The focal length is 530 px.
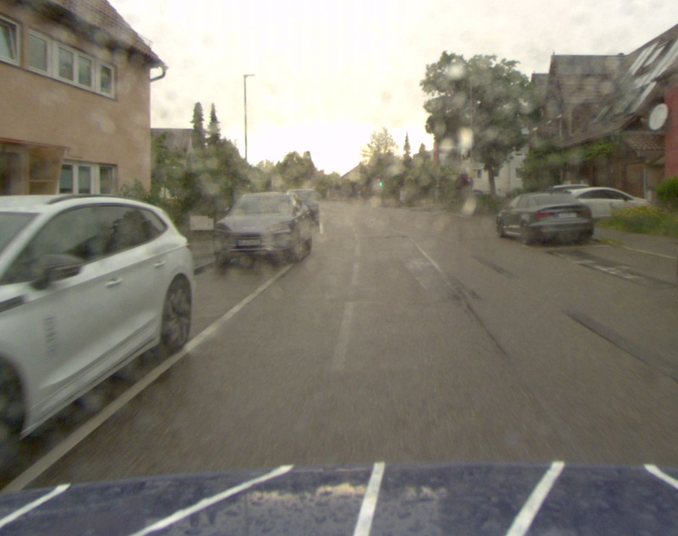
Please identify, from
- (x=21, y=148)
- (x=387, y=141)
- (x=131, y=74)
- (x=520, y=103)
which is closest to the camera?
(x=21, y=148)

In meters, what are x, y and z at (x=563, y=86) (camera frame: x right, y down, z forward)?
(13.82, -11.02, 30.08)

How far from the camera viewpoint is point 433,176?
2307 inches

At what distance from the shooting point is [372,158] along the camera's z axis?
7481cm

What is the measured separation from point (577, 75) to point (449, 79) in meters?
7.88

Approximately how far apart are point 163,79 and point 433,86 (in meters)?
19.5

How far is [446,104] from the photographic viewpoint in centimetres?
3208

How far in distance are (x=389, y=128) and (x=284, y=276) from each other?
6654 cm

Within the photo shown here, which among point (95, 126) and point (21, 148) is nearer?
point (21, 148)

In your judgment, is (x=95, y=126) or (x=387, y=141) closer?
(x=95, y=126)

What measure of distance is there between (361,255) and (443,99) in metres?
22.7

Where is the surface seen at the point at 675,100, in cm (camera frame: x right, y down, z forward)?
(1239, -608, 1775)

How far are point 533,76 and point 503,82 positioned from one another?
28.6 ft

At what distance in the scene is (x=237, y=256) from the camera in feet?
39.1

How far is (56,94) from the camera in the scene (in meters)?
12.3

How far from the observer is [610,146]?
2272 centimetres

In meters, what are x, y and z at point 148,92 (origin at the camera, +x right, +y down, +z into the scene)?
(-5.86, -5.51, 16.46)

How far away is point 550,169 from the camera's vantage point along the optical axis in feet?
114

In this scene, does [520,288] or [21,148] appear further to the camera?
[21,148]

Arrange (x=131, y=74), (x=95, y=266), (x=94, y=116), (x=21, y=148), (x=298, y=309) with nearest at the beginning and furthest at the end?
1. (x=95, y=266)
2. (x=298, y=309)
3. (x=21, y=148)
4. (x=94, y=116)
5. (x=131, y=74)

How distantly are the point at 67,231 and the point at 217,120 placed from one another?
7391cm

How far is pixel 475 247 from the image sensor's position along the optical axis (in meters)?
15.2

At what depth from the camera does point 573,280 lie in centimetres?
925
